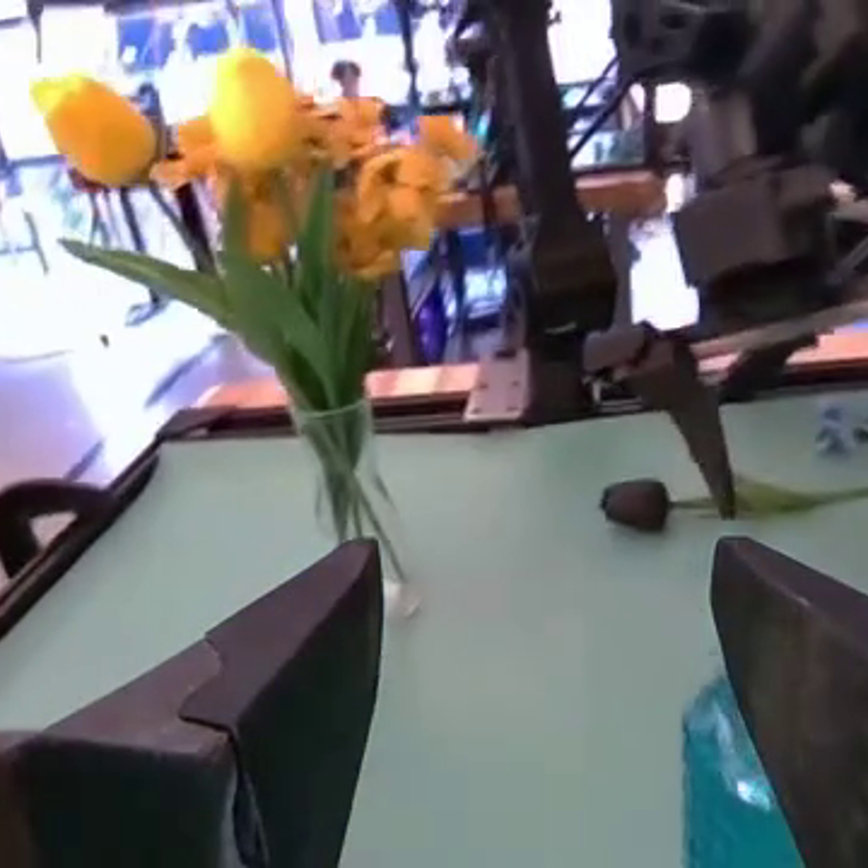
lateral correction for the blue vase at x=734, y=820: right
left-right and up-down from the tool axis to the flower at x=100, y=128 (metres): 0.15 to the left, 0.07 up
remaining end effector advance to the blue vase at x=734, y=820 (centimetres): 7
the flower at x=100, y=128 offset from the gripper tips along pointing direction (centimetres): 22
